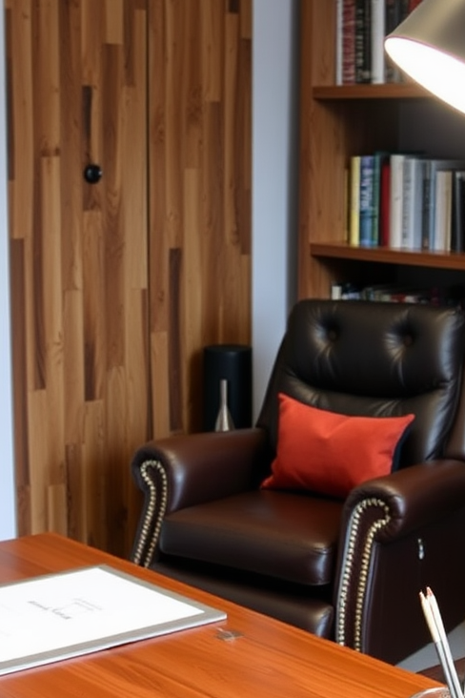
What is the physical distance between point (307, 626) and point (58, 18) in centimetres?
195

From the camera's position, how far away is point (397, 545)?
11.7 ft

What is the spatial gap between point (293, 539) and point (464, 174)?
1.42 m

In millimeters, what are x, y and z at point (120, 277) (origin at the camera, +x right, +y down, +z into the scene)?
(-342, -216, 4573)

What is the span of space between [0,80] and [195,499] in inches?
52.1

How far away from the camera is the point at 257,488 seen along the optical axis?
410 centimetres

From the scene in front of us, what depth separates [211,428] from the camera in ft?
15.4

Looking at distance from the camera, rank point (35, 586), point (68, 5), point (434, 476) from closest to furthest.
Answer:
point (35, 586), point (434, 476), point (68, 5)

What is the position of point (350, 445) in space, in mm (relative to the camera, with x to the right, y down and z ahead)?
(305, 250, 3862)

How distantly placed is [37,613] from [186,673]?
0.32m

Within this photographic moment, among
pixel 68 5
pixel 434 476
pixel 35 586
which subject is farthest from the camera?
pixel 68 5

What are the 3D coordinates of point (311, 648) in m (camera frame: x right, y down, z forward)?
(0.11, 0.41, 2.01)

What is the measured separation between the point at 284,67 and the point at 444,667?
372 centimetres

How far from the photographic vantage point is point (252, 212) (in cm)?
490

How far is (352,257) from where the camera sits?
15.3 ft

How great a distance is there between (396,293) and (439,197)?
379 mm

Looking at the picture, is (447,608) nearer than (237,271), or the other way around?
(447,608)

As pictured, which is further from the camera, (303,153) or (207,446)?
(303,153)

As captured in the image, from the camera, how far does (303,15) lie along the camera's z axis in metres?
4.76

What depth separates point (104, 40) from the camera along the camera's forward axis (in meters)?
4.46

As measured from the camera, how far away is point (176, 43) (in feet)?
15.2

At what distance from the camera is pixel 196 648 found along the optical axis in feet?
6.58
